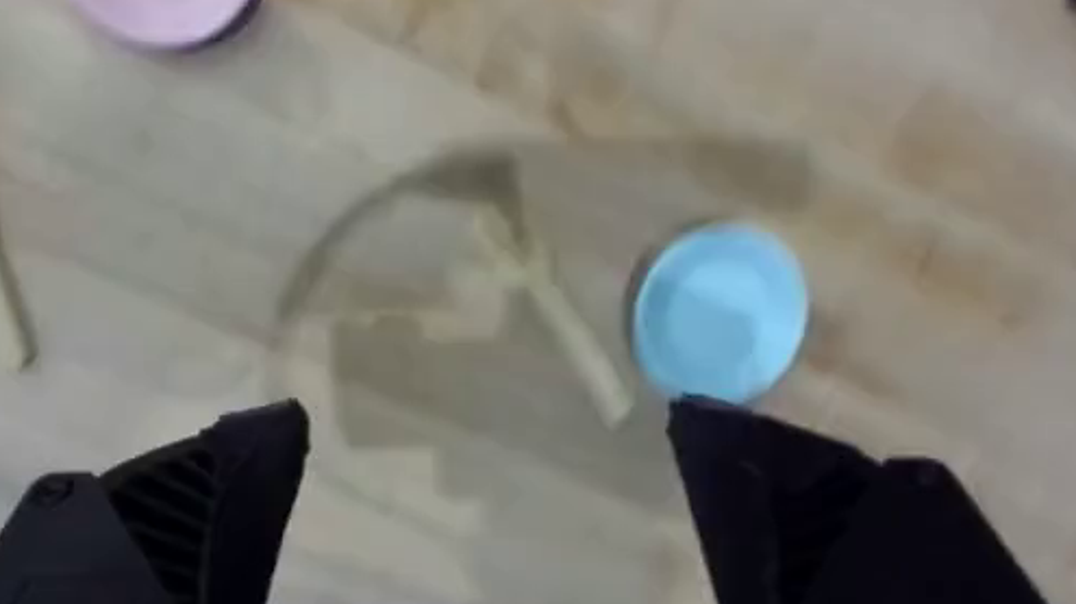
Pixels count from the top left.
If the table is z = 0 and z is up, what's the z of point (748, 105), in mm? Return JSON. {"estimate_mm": 0}
